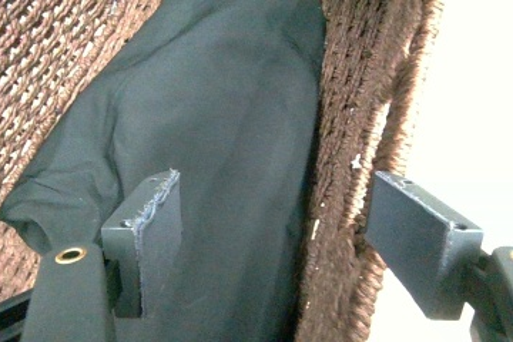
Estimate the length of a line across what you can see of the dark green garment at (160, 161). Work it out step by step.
True span ≈ 20.3 cm
Edge pixels: (41, 147), (304, 178)
Span in pixels = √((304 - 41)² + (178 - 147)²) = 265 px
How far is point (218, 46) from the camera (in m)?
0.211
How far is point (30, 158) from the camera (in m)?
0.262
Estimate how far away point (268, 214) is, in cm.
20.5
